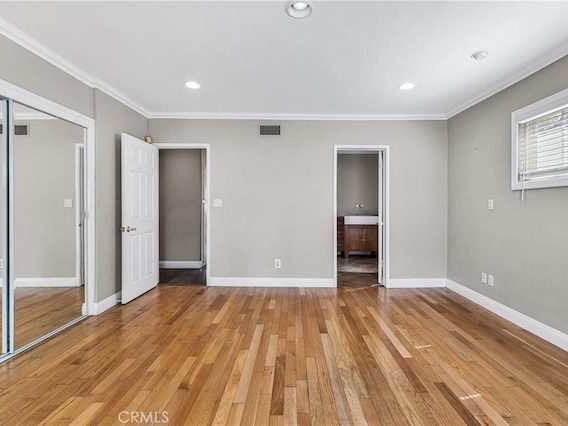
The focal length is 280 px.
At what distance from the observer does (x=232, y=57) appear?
259 cm

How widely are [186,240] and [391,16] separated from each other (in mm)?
4919

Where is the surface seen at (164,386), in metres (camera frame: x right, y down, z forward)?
(-0.80, 1.16, 1.93)

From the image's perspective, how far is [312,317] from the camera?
3.08 meters

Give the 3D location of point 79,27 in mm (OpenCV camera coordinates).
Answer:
(-1564, -1423, 2241)

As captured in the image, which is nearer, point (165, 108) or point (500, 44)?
point (500, 44)

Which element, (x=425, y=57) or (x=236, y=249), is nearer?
(x=425, y=57)

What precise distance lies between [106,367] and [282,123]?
137 inches

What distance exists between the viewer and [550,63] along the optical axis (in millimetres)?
2427

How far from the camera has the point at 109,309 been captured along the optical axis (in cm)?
338

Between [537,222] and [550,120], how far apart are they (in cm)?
94

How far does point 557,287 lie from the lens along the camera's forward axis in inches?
94.1

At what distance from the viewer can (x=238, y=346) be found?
2.45m

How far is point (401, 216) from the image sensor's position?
4169mm

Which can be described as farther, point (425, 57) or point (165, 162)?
point (165, 162)

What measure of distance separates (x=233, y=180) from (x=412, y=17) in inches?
118

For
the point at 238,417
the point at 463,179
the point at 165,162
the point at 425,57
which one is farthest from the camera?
the point at 165,162

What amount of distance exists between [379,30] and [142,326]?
3.41m

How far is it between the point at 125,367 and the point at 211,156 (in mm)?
2935

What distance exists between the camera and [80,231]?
3158 millimetres

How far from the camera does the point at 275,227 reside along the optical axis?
4.28 metres

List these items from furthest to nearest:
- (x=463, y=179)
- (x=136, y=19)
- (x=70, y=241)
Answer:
1. (x=463, y=179)
2. (x=70, y=241)
3. (x=136, y=19)

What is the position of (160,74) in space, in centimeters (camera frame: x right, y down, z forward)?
(-127, -143, 299)
